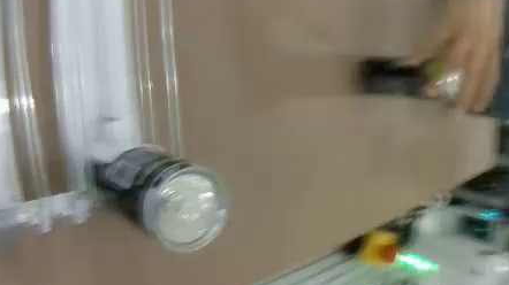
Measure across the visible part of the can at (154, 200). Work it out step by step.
Physical size ≈ 4.8 cm
Edge pixels: (137, 223), (186, 161)
Size in the image = √((186 - 137)² + (223 - 161)²) = 79 px
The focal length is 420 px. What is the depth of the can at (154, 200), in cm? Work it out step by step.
Distance = focal length · physical size / size in the image = 420 · 4.8 / 79 = 25.5 cm
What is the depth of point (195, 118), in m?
0.414
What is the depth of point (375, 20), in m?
0.566
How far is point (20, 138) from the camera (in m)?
0.309
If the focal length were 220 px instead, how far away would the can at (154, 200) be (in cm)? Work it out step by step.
Distance = focal length · physical size / size in the image = 220 · 4.8 / 79 = 13.4 cm
